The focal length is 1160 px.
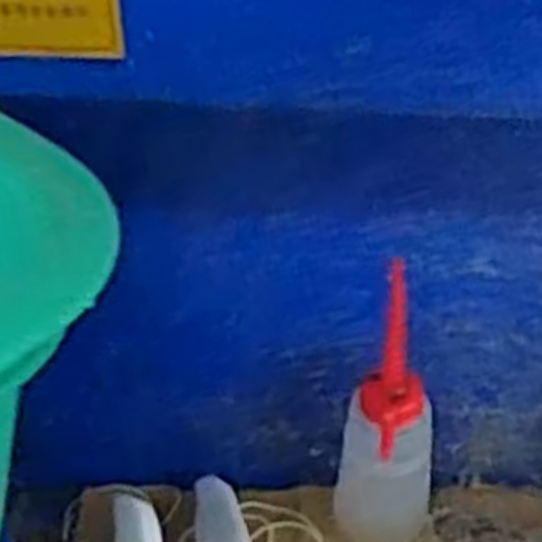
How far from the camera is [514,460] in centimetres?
65.7

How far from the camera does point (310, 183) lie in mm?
563

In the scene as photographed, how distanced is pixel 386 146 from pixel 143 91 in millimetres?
166

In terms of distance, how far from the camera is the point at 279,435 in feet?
2.123

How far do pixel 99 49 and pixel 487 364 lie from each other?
0.296 meters

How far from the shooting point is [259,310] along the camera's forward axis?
23.72 inches

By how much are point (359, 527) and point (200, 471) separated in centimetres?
9.7

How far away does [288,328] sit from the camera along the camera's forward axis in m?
0.607

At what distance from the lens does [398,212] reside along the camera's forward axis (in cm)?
56.5

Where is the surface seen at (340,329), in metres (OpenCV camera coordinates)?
(0.036, 0.031, 0.608)

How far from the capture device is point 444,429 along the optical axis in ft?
2.120

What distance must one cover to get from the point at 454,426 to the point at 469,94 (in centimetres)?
27.8

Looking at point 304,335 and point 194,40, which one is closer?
point 194,40

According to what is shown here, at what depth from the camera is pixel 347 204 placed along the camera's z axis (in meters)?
0.566

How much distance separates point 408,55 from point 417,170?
0.496ft

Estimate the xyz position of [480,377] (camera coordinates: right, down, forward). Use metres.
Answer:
(0.112, 0.057, 0.619)

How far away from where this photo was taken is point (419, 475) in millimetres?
620

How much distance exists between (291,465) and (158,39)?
32.1 centimetres

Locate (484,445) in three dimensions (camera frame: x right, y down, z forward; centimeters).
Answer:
(12.1, 9.9, 65.0)
